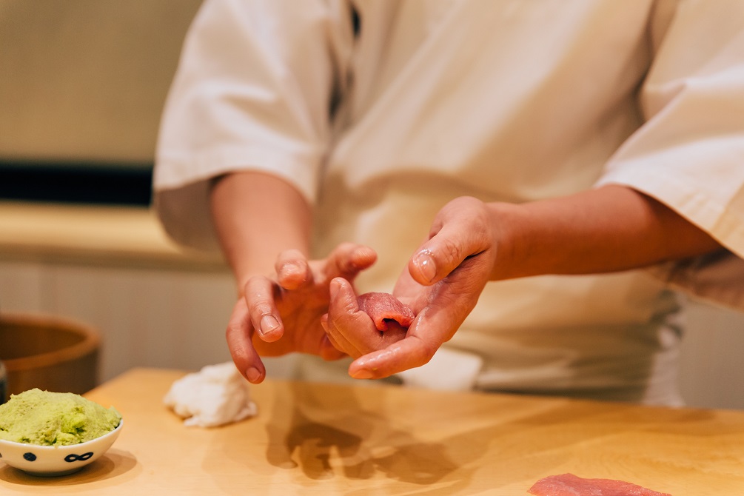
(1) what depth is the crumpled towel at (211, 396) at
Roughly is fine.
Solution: 916 millimetres
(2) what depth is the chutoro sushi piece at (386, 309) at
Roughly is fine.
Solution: 774 millimetres
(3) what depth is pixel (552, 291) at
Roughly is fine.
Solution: 1024 millimetres
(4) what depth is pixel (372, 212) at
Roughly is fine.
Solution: 1091 millimetres
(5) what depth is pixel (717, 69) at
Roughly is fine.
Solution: 940 millimetres
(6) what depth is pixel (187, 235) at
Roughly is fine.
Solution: 1193 millimetres
